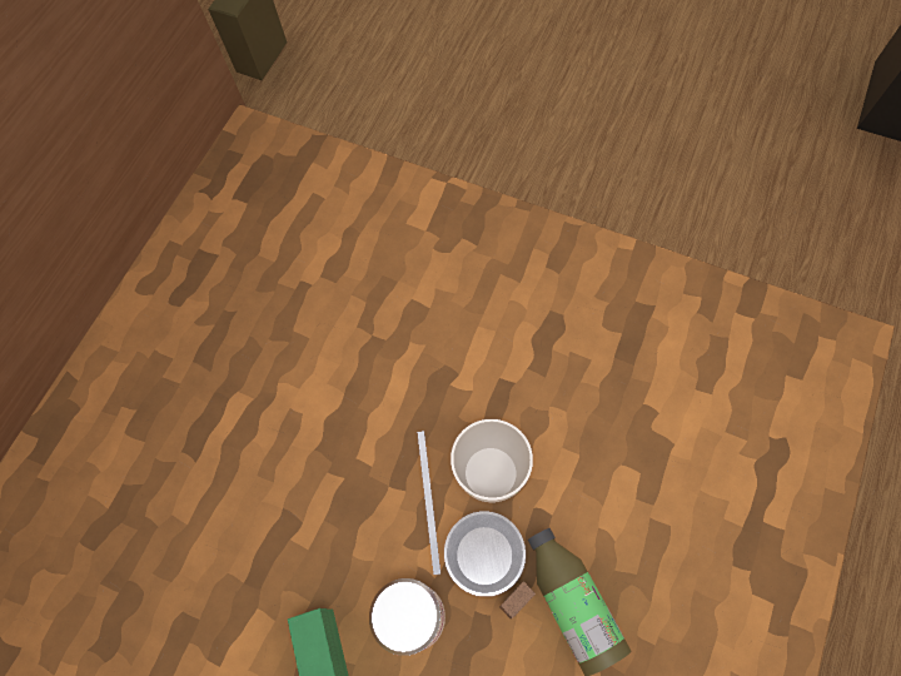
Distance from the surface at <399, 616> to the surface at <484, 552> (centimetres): 15.4 centimeters
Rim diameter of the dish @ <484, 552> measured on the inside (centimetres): 8.7 centimeters
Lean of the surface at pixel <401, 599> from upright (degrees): 90 deg
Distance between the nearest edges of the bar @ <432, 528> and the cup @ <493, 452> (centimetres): 4.2 centimeters
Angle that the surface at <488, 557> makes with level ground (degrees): 0 deg
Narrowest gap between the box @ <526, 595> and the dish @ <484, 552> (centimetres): 0.6 centimeters
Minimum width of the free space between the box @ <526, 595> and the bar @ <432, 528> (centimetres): 7.8 centimeters
